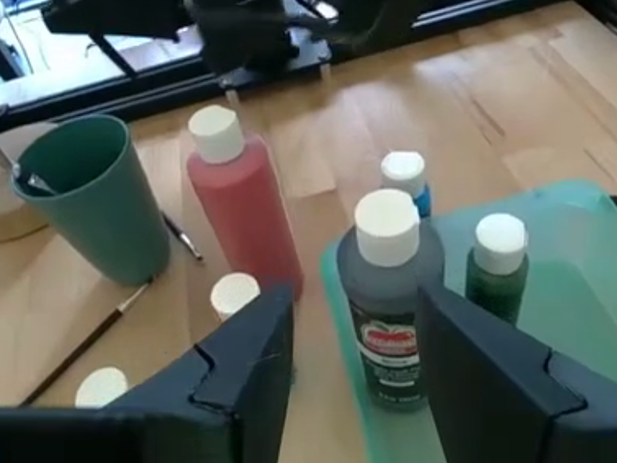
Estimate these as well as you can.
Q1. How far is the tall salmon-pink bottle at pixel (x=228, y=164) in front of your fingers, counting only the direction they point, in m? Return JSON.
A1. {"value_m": 0.197}

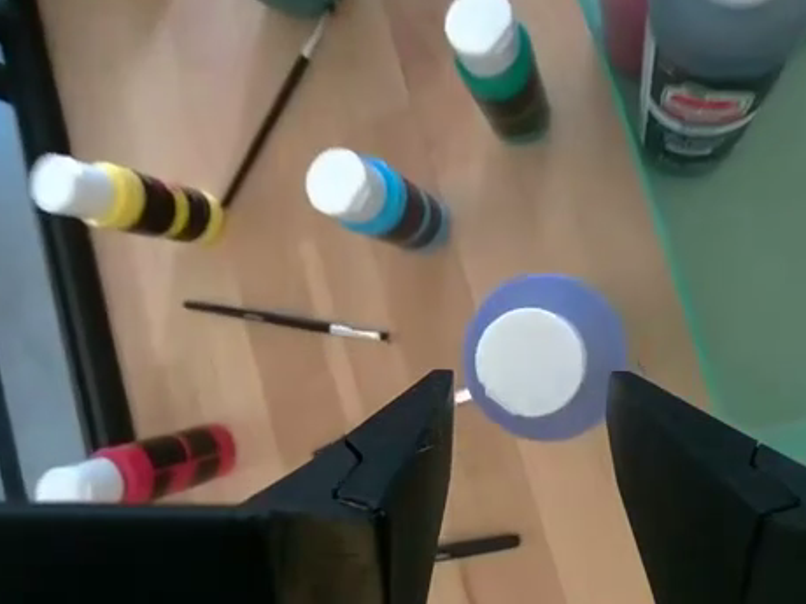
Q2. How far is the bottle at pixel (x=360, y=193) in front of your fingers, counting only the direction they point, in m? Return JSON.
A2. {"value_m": 0.129}

